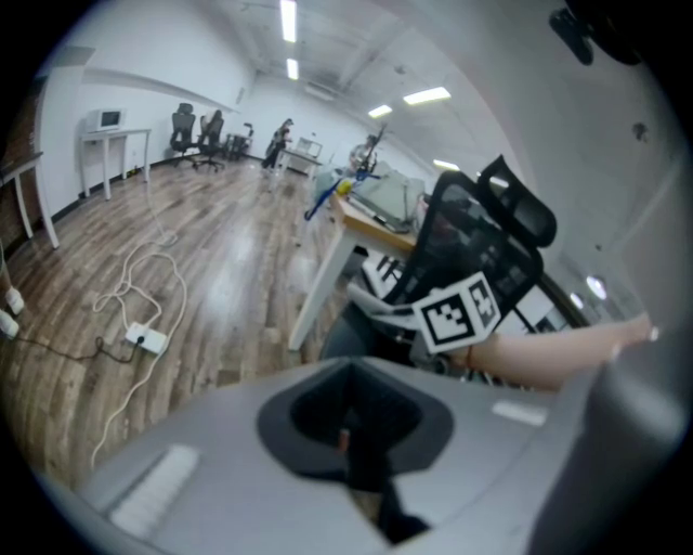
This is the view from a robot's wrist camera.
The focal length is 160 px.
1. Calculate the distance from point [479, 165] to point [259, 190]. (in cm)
532 centimetres.
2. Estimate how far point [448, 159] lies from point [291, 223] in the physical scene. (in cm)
506 centimetres.
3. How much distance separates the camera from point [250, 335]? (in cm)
75 centimetres.
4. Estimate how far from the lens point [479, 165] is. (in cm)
313 centimetres.
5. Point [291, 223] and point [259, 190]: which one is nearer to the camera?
Point [291, 223].
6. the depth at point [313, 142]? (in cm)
400 centimetres.
